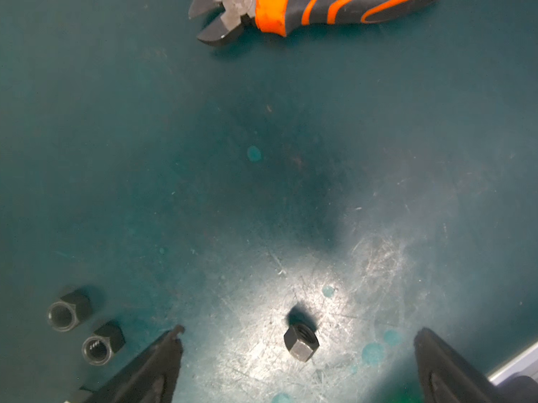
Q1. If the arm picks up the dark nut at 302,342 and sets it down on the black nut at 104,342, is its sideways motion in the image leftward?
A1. yes

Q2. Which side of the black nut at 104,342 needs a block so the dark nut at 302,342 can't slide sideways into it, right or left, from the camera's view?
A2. right

